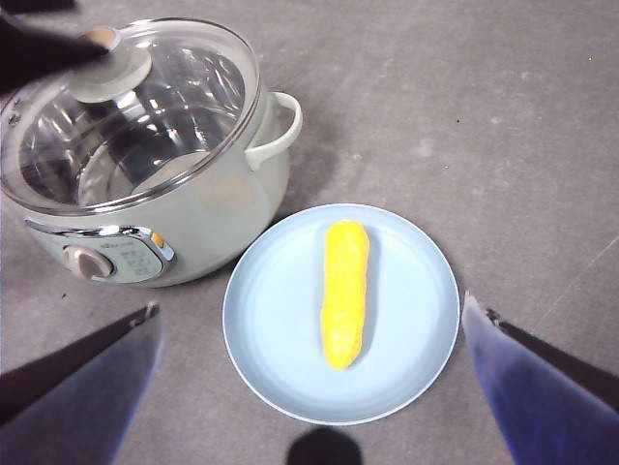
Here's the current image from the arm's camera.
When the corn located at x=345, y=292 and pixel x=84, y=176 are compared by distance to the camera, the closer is the corn located at x=345, y=292.
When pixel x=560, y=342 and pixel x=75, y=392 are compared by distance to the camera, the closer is pixel x=75, y=392.
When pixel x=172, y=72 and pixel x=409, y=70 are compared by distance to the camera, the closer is pixel x=172, y=72.
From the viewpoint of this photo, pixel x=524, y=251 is 39.6 centimeters away.
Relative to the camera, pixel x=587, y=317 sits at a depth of 35.6 centimeters.
